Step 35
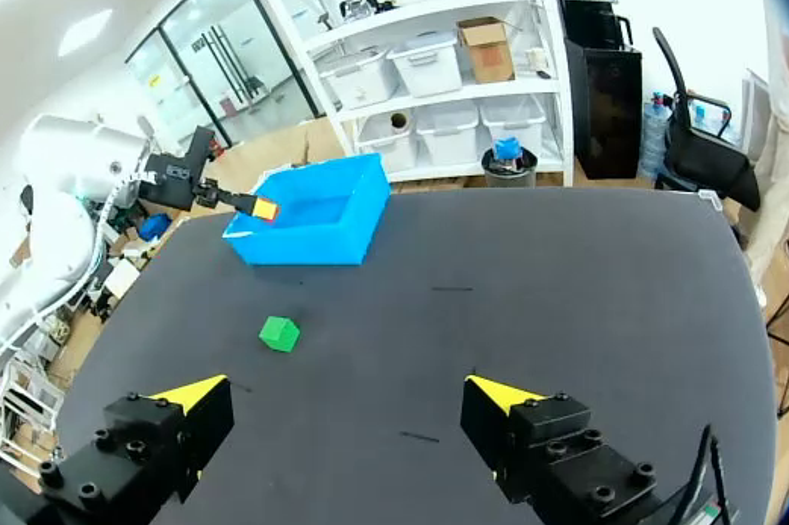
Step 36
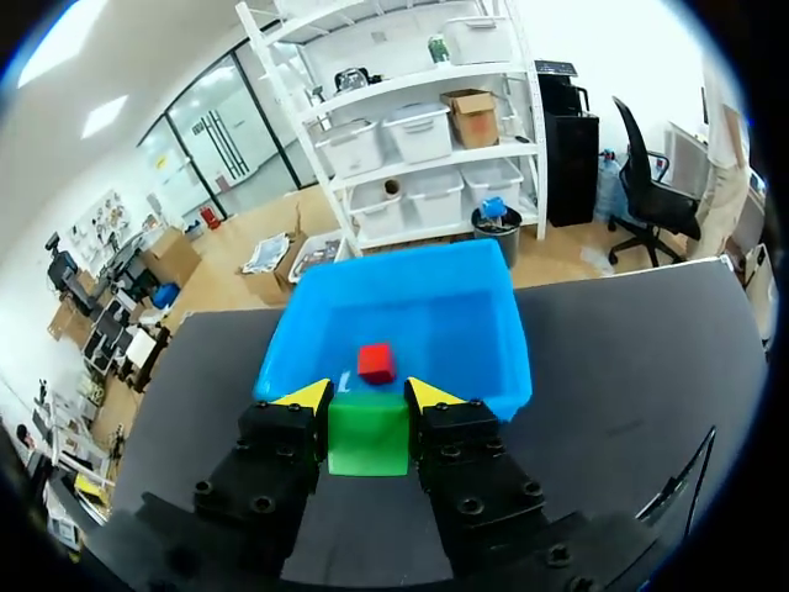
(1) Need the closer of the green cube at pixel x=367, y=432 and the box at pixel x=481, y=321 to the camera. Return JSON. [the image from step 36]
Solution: {"estimate": "green cube"}
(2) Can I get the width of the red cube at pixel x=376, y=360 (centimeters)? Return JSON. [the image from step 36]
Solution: {"estimate_cm": 3.3}
